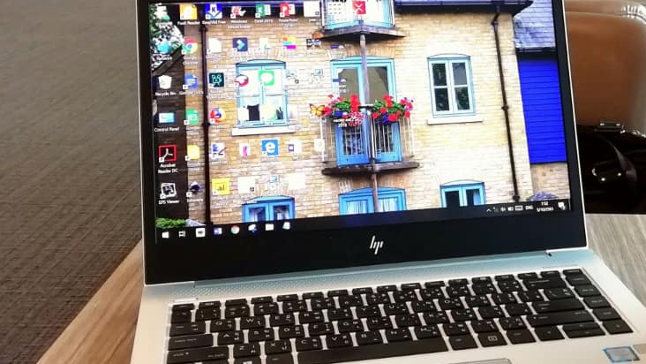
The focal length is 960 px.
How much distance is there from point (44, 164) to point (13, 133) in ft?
1.55

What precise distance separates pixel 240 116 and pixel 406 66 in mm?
170

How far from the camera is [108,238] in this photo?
9.93ft

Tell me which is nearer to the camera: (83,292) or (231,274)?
(231,274)

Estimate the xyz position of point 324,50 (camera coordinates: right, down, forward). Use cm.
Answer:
(0, -13, 96)

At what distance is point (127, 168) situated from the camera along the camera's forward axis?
371cm

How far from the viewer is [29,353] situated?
7.56ft

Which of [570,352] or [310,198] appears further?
[310,198]

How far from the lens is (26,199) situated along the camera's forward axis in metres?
3.35

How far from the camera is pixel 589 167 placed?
5.26ft

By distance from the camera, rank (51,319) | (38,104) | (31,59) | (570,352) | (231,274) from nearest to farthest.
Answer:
1. (570,352)
2. (231,274)
3. (51,319)
4. (38,104)
5. (31,59)

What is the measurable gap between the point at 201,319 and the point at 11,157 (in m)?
3.16

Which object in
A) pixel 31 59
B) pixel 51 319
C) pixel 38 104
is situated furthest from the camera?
pixel 31 59

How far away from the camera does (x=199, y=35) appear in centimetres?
96

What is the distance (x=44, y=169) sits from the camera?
3.68 meters

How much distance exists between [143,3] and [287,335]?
36 centimetres

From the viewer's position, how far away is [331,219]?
93 cm

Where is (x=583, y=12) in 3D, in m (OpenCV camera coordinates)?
(0.50, -0.33, 1.82)

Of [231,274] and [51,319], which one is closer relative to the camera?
[231,274]

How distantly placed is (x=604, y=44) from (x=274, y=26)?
960mm

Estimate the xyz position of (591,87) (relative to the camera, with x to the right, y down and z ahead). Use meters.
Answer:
(0.50, -0.18, 1.74)

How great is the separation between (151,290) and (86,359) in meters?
0.12

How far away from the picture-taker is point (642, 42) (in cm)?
173
